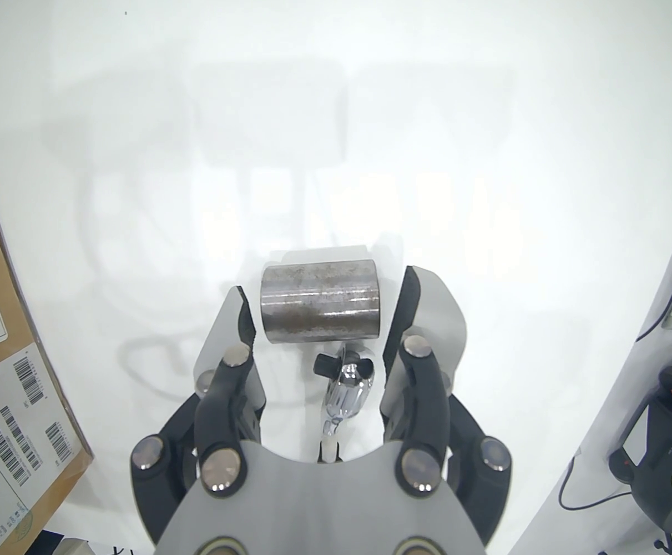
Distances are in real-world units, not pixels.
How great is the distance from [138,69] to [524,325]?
234mm

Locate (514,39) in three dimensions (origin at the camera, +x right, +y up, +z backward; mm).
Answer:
(75, 99, -102)

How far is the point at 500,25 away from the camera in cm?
10.0

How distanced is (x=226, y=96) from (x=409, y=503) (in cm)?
15.0

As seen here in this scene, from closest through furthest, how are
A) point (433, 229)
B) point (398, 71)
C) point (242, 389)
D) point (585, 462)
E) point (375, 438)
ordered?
1. point (242, 389)
2. point (398, 71)
3. point (433, 229)
4. point (375, 438)
5. point (585, 462)

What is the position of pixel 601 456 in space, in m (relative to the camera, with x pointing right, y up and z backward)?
(1.164, -0.786, -1.080)

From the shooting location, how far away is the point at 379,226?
0.13 metres

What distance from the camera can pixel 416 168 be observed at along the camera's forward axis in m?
0.12

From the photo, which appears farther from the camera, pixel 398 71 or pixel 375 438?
pixel 375 438

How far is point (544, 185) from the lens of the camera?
0.12 meters

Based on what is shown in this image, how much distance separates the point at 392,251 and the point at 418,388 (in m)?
0.08

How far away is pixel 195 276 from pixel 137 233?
1.42 inches

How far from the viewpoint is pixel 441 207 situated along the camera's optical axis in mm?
129

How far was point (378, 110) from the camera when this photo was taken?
11.3 centimetres

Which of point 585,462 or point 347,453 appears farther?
point 585,462

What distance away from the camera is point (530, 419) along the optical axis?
18.2 cm

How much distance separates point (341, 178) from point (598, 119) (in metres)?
0.12

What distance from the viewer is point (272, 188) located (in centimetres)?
12.7

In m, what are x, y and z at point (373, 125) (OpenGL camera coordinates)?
(0.016, 0.066, -0.116)

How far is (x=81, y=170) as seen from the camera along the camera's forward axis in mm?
124

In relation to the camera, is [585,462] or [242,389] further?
[585,462]

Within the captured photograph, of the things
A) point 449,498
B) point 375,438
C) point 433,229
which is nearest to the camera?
point 449,498

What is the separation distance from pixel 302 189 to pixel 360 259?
0.04 metres
